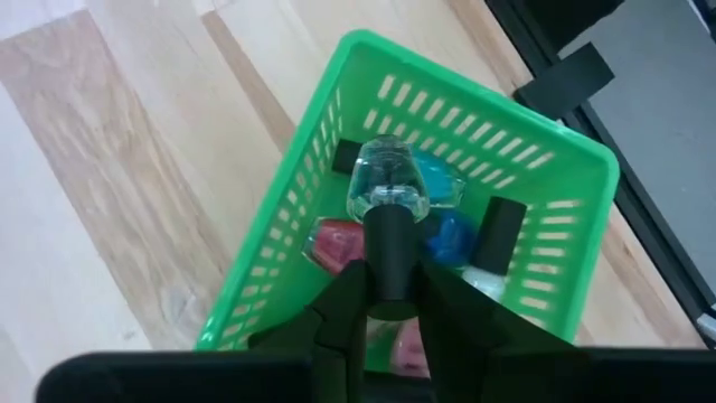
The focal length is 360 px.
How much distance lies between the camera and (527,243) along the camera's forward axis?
0.517 ft

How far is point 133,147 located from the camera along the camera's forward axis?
0.166 meters

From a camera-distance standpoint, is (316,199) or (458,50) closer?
(316,199)

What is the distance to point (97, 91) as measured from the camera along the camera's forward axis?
0.547 ft

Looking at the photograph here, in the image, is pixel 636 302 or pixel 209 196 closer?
pixel 209 196

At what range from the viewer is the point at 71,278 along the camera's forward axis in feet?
0.507

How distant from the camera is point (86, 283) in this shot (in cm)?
15.5

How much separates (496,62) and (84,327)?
240 millimetres

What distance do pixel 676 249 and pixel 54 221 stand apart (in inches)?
12.43

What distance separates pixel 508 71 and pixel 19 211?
0.813ft

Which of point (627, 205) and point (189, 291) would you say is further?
point (627, 205)

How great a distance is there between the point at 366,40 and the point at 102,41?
5.30 inches

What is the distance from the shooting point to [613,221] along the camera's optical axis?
199 millimetres

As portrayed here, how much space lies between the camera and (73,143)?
0.532 feet

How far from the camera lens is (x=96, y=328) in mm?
154

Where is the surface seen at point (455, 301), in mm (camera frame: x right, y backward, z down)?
(20, -76, 20)

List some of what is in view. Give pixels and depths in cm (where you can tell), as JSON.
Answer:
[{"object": "black cap", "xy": [499, 228], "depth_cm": 15.0}, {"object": "clear-glass nail polish bottle", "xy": [387, 193]}]

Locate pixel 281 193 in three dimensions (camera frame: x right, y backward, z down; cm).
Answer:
(-2.5, -11.5, -0.4)
